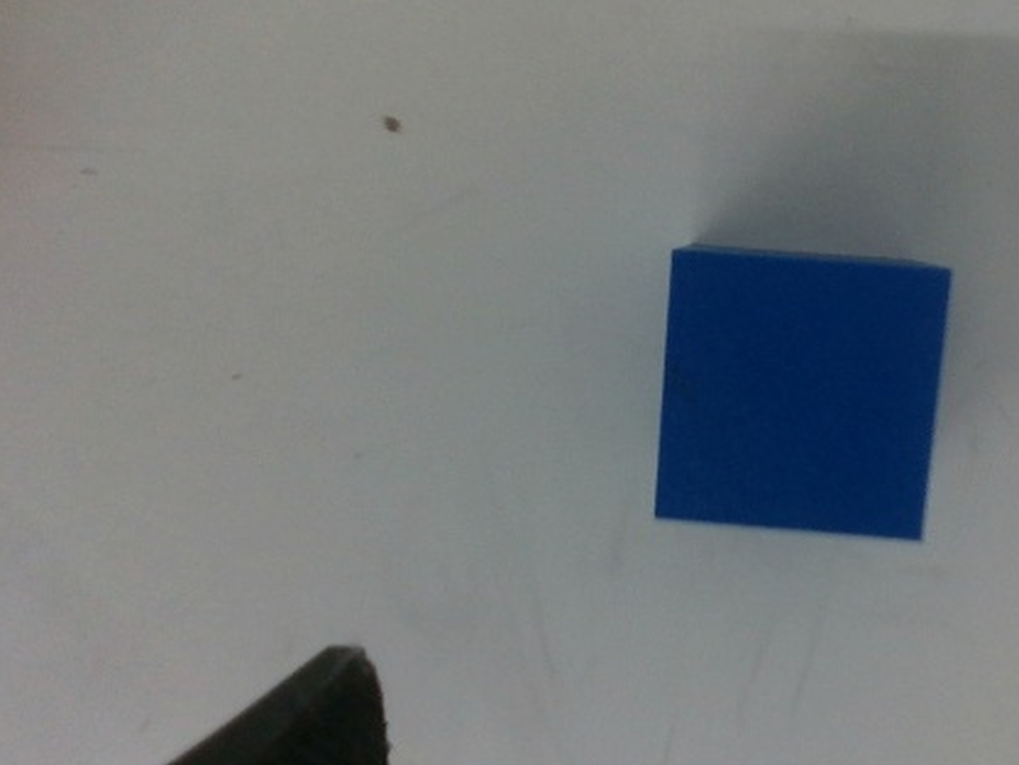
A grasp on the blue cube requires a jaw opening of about 0.048m.
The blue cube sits 0.196m from the camera.
